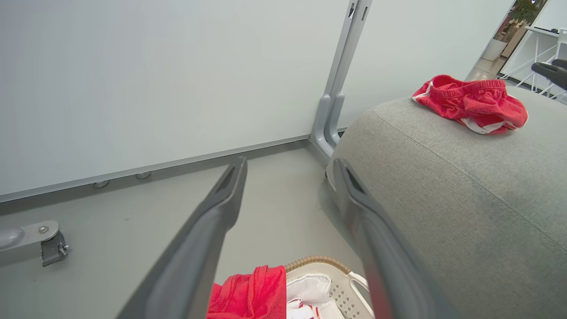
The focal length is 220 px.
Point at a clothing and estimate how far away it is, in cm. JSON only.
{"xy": [475, 102], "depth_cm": 37.0}
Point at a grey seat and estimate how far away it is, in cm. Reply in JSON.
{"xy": [467, 187], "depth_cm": 33.3}
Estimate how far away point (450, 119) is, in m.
0.42
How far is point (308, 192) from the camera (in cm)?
71.5
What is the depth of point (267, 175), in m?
0.74
